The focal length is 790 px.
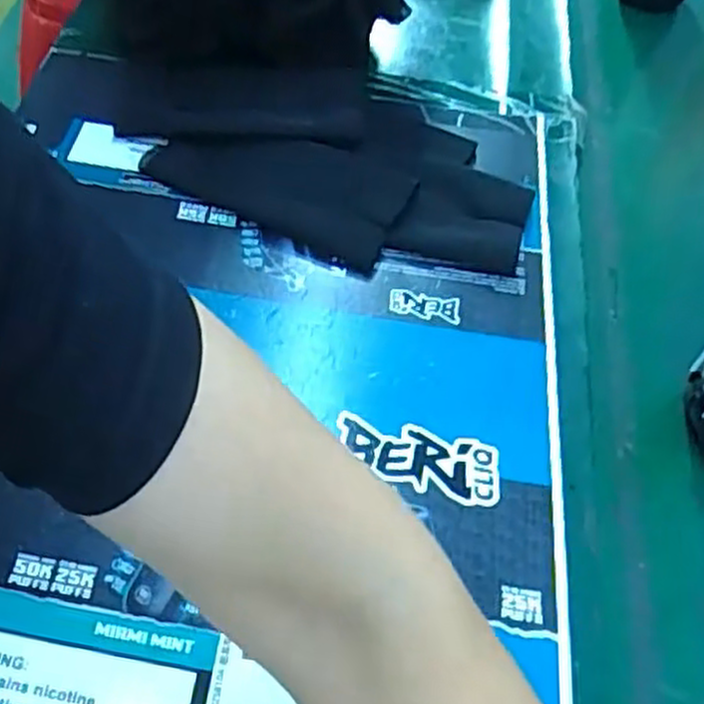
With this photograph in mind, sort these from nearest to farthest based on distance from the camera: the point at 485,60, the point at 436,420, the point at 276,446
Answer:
the point at 276,446 < the point at 436,420 < the point at 485,60

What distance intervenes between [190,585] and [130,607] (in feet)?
0.415

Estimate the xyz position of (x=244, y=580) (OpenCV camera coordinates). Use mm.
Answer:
(-35, 71, 245)

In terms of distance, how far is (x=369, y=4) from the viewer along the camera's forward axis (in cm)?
52.9

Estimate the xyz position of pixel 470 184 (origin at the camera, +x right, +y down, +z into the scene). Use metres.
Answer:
(0.074, -0.109, 0.527)

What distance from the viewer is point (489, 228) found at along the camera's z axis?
1.678ft

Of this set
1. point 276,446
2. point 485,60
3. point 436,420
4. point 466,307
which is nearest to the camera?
point 276,446

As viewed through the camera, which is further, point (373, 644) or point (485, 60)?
point (485, 60)

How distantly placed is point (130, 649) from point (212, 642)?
0.037m

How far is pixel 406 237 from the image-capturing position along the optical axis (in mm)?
501

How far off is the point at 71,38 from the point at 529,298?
1.271 ft

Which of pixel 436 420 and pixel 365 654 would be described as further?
pixel 436 420

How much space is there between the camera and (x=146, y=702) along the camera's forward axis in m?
0.334

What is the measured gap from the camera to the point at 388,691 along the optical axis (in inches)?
9.83

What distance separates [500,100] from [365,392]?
0.906ft

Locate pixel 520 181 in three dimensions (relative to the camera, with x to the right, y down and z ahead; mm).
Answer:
(106, -111, 531)

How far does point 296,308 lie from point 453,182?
0.143 m

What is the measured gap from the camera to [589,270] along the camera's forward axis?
0.512 m

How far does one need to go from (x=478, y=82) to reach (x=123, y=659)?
463mm

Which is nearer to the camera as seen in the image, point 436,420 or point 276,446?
point 276,446

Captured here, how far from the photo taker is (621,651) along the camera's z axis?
1.265ft

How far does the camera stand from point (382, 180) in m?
0.507

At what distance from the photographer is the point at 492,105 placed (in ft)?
1.927
